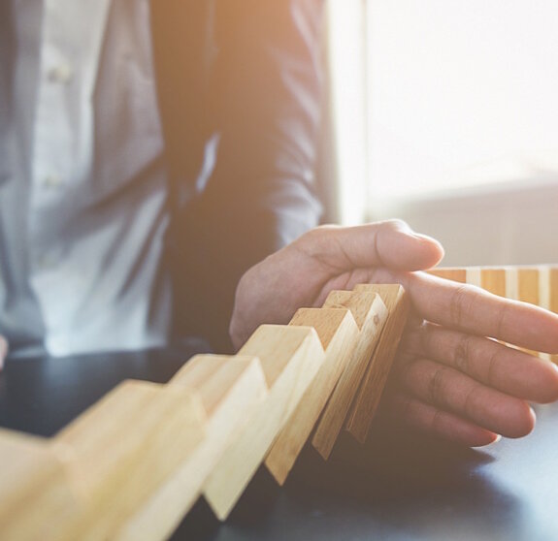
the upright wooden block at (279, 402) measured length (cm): 7.2
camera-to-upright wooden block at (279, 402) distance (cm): 28.1
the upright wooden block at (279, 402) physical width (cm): 2.9
